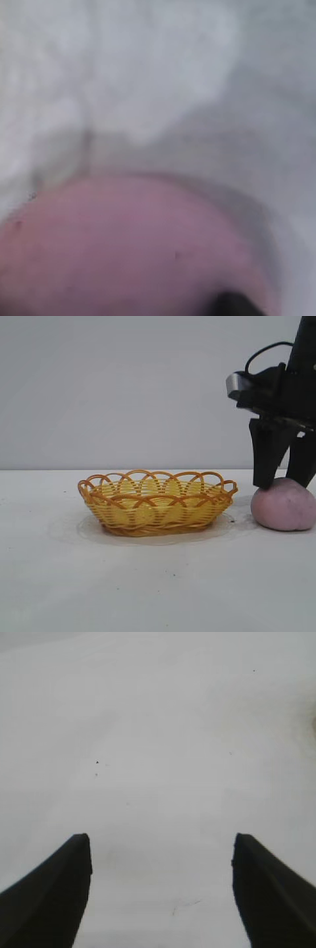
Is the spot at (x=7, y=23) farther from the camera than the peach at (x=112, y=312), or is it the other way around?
The spot at (x=7, y=23)
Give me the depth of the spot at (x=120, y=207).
Approx. 11.9 centimetres
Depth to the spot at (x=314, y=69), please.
Approx. 12.8 centimetres
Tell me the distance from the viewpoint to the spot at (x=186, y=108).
Approx. 13.5 centimetres
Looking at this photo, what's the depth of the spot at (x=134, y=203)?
Approx. 12.1 centimetres
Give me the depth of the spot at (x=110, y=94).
Approx. 13.8 centimetres
